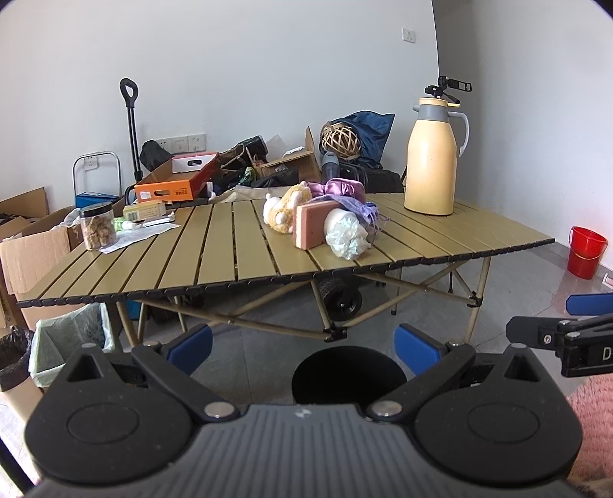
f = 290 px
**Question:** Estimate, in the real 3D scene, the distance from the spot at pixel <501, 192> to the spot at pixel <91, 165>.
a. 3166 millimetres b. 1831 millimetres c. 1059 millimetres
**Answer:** a

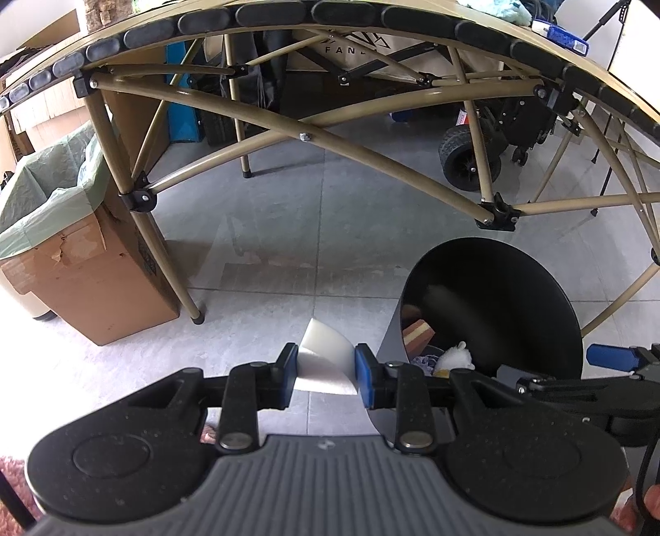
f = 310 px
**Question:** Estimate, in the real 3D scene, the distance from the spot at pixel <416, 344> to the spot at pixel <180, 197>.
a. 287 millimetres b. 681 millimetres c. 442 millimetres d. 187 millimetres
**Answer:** b

